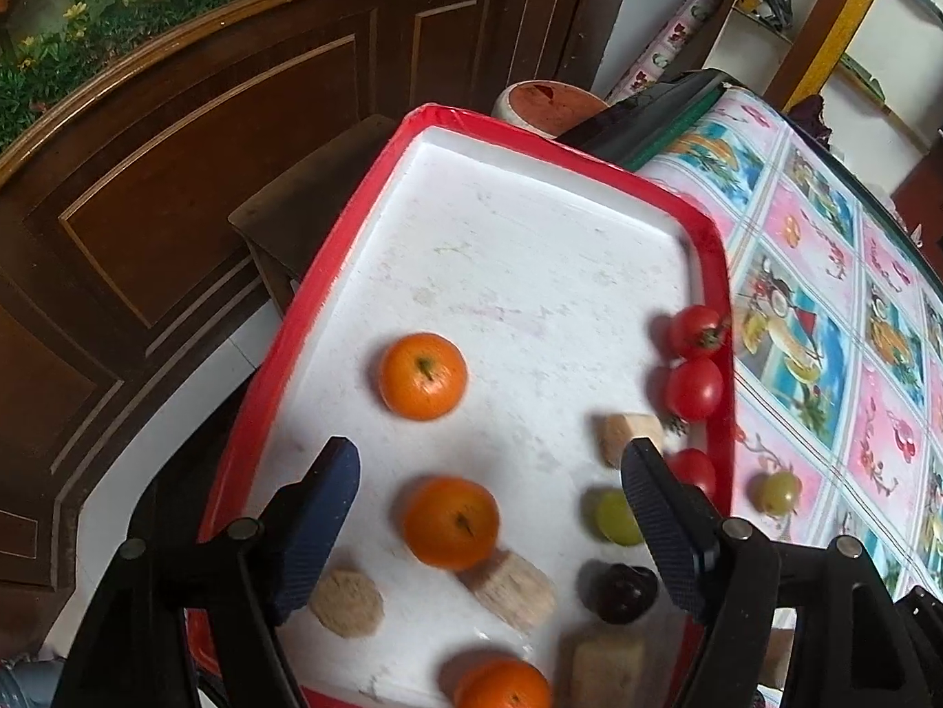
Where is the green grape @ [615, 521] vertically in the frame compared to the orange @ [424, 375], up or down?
Down.

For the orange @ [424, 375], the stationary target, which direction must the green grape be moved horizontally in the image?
Left.

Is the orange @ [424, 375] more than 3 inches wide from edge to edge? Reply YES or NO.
NO.

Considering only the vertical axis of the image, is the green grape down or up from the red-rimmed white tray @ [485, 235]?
Down.

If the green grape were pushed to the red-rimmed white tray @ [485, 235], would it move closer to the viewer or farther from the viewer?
Farther.

